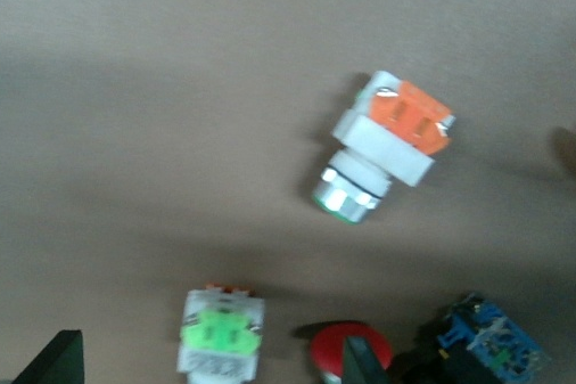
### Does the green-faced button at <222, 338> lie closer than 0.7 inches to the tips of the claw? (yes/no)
No

